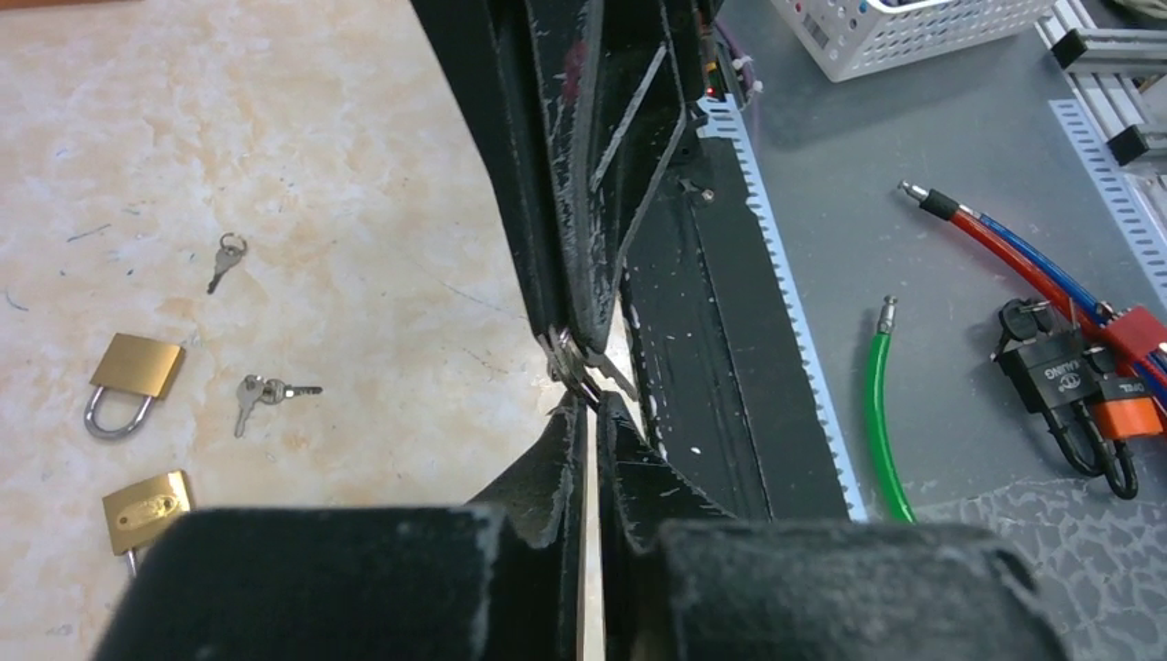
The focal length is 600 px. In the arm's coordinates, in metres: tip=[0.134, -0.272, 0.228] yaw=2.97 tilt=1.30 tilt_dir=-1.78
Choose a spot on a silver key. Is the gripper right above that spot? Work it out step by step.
Silver key: pixel (229, 255)
Spot straight below the gripper: (551, 516)
Gap right in the image ≈ -0.209 m
Gap up in the image ≈ 0.155 m
Image right, in the arm's axes = (cos(yaw), sin(yaw)) = (cos(2.97), sin(2.97)) = (-0.985, 0.171)
Image up, in the arm's axes = (-sin(yaw), cos(yaw)) = (-0.171, -0.985)
Move = gap right × image right + gap up × image up = -0.209 × (-0.985, 0.171) + 0.155 × (-0.171, -0.985) = (0.179, -0.188) m
Target = tip + move = (0.134, -0.272) + (0.179, -0.188) = (0.313, -0.460) m
Length of the move = √(0.179² + (-0.188)²) = 0.260 m
Lined up (within 0.02 m)? 0.260 ≥ 0.02, so no
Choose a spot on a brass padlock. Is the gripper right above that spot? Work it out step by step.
Brass padlock: pixel (139, 361)
Spot straight below the gripper: (551, 516)
Gap right in the image ≈ -0.234 m
Gap up in the image ≈ 0.076 m
Image right, in the arm's axes = (cos(yaw), sin(yaw)) = (cos(2.97), sin(2.97)) = (-0.985, 0.171)
Image up, in the arm's axes = (-sin(yaw), cos(yaw)) = (-0.171, -0.985)
Move = gap right × image right + gap up × image up = -0.234 × (-0.985, 0.171) + 0.076 × (-0.171, -0.985) = (0.217, -0.115) m
Target = tip + move = (0.134, -0.272) + (0.217, -0.115) = (0.351, -0.387) m
Length of the move = √(0.217² + (-0.115)²) = 0.246 m
Lined up (within 0.02 m)? 0.246 ≥ 0.02, so no
